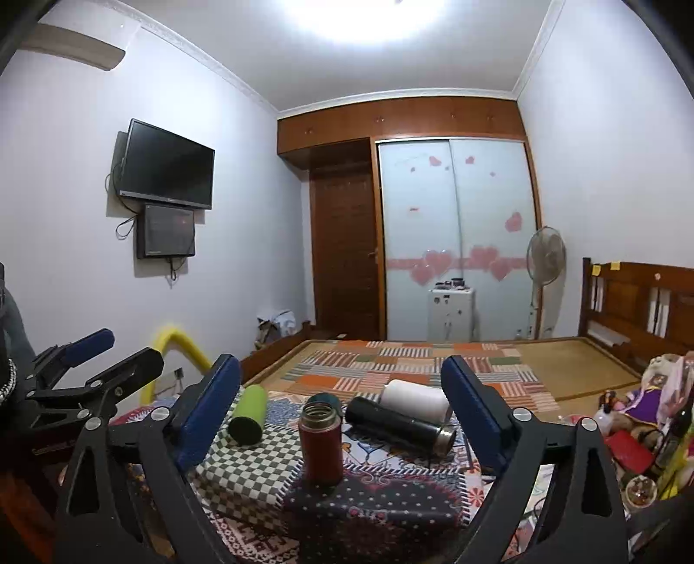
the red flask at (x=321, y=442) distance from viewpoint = 31.2 centimeters
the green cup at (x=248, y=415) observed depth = 42.8 centimeters
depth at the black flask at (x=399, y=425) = 39.8 centimeters
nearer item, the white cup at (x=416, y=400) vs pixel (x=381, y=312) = The white cup at (x=416, y=400)
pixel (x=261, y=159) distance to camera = 227.8 centimeters
